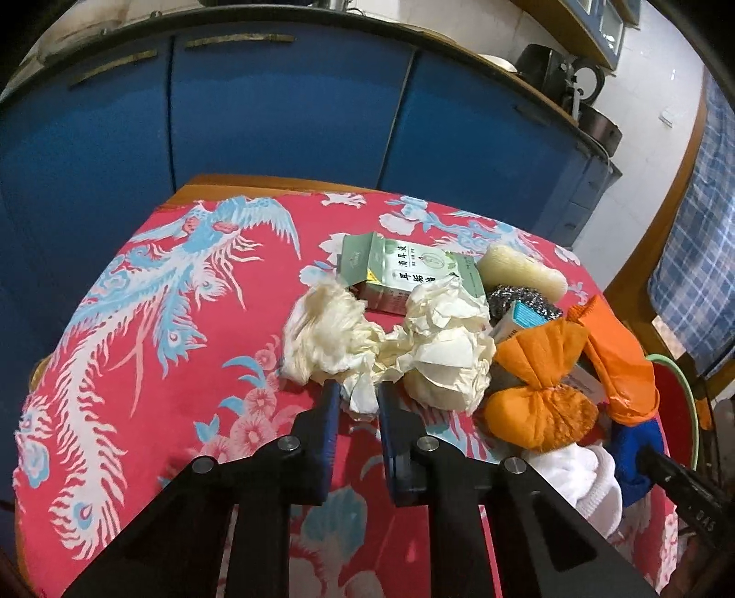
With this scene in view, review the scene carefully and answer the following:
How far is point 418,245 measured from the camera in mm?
207

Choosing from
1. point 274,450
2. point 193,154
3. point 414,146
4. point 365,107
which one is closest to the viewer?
point 274,450

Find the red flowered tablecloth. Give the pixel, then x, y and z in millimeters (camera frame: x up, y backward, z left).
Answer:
(151, 368), at (-31, -130, 121)

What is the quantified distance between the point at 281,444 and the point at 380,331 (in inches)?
2.75

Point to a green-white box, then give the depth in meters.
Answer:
(404,271), 0.185 meters

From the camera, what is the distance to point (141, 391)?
0.12 m

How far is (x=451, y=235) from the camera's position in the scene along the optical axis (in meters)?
0.28

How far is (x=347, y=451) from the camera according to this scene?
127 millimetres

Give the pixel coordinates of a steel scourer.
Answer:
(513, 295)

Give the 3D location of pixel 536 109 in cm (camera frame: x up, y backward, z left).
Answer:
(51.3, -46.7, -43.7)

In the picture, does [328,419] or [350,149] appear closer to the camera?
[328,419]

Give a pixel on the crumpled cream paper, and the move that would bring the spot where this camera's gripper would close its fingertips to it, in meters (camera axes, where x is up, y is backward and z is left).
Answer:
(367,340), offset (0.023, 0.003, -0.003)

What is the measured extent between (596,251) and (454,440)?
1.52m

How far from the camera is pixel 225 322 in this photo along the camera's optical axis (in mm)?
162

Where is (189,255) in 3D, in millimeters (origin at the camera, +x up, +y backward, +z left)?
(48, -193, 137)

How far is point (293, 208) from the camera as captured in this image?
26.1cm

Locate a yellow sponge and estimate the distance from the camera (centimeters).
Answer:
(519, 271), 18.8 centimeters

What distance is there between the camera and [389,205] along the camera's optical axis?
30.0cm

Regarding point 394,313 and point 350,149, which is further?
point 350,149

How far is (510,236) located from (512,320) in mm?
239

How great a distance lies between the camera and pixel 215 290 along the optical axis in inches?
6.93

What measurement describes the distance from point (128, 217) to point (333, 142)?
1.229 feet
